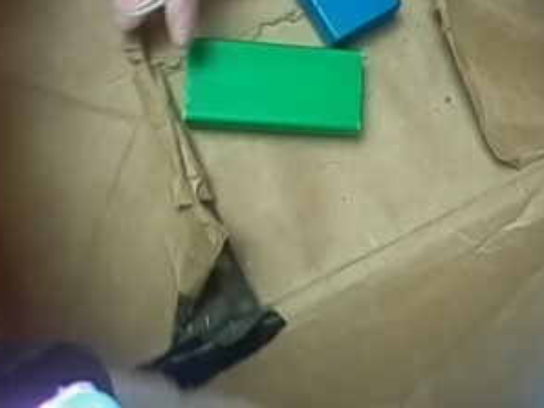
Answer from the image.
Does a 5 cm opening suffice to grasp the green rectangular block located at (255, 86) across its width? Yes.
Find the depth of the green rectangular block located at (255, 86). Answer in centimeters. 20.8 cm.
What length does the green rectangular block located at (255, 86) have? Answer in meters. 0.060 m.
